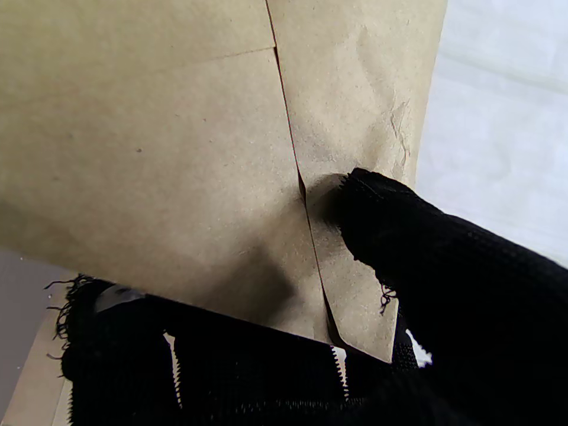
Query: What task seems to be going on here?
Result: Someone or something in black coverings seems to be holding and handling a brown paper item.
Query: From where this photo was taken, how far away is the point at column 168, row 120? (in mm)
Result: 76 millimeters.
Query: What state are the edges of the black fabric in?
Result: Frayed, with loose threads
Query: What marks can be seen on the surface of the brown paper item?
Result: It has small dark specks scattered on it and some creases near its right side.
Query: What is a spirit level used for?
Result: It is used to check whether a surface is perfectly horizontal or vertical.
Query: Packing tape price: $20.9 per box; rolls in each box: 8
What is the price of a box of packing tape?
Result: $20.9 per box
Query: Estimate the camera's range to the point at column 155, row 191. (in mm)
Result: 77 millimeters.
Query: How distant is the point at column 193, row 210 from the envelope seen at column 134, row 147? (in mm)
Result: 19 millimeters.
